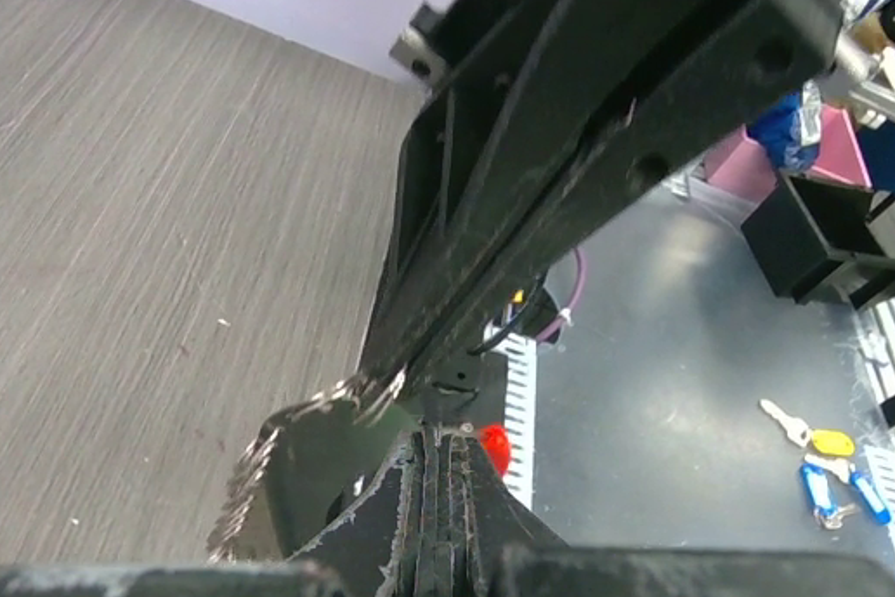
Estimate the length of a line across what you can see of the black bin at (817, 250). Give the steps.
Actual size ≈ 13.0 cm
Edge pixels: (823, 300), (845, 186)
Size in the image = √((845 - 823)² + (300 - 186)²) = 116 px
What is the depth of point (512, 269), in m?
0.16
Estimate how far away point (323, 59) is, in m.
0.67
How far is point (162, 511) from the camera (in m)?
0.38
